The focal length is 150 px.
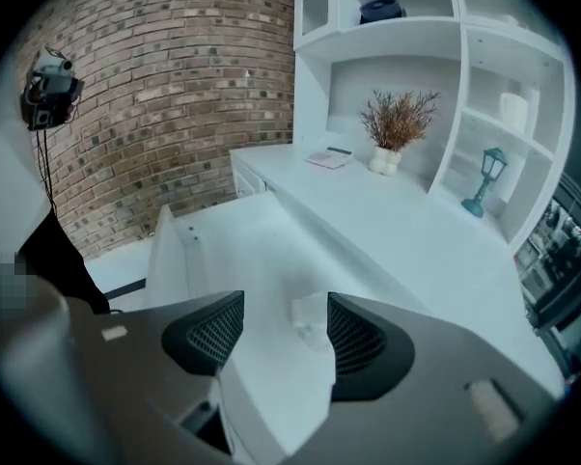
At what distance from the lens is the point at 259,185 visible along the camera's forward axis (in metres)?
0.401

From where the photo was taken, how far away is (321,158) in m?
0.434

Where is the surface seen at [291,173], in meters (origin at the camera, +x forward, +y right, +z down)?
(0.374, 0.004, -0.161)

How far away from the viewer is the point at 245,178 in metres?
0.501

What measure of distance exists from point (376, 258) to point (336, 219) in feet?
0.295

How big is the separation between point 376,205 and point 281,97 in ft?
2.825

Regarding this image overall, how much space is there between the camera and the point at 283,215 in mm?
403

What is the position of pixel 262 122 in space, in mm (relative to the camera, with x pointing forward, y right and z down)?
(702, -157, -636)

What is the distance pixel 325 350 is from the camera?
0.179 m

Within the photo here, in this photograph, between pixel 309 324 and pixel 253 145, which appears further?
pixel 253 145

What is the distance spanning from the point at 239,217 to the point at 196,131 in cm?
60.0

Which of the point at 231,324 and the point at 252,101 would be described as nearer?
the point at 231,324

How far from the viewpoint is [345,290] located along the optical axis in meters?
0.250

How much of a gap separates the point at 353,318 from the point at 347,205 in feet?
0.767

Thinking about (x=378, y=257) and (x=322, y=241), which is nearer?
(x=378, y=257)

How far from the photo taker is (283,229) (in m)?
0.375

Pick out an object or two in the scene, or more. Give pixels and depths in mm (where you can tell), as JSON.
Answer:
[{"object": "lantern", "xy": [493, 163]}, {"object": "calculator", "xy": [326, 157], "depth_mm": 434}, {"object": "dried plant", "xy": [395, 126], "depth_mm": 294}]

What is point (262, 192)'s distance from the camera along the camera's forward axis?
399 millimetres
